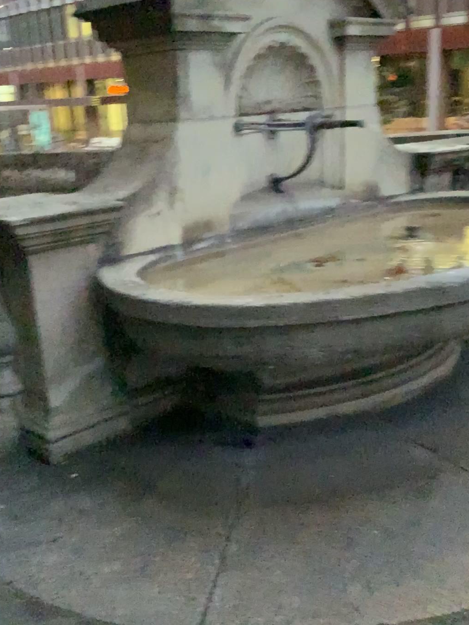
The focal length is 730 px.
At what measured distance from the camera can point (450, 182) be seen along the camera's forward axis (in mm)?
4922

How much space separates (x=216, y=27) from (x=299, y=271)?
133 centimetres

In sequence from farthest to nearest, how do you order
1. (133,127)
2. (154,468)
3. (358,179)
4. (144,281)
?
(358,179) → (133,127) → (144,281) → (154,468)

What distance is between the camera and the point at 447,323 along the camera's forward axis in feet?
9.23

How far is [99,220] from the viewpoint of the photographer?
124 inches

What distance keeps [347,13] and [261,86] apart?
0.77 meters

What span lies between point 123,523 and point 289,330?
0.93m

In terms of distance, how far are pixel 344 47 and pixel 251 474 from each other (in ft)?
8.24

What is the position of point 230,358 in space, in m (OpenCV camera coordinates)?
(-0.02, 0.17, 2.72)

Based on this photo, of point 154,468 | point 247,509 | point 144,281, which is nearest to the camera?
point 247,509

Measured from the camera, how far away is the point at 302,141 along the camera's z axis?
415 centimetres

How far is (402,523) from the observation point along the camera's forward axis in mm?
2551

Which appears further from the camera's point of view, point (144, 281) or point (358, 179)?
point (358, 179)

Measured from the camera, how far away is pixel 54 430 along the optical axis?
3129mm

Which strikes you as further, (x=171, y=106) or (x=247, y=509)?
(x=171, y=106)

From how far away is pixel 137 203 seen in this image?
3266mm

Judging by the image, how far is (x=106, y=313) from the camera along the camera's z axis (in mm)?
3258

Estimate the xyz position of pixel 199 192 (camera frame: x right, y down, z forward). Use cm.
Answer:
(-17, -57, 354)

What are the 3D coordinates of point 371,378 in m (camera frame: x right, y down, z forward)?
(0.66, 0.32, 3.49)

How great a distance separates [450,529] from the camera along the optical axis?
2498mm

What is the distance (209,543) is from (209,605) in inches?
12.7

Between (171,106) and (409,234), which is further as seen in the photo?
(409,234)

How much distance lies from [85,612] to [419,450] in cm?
155
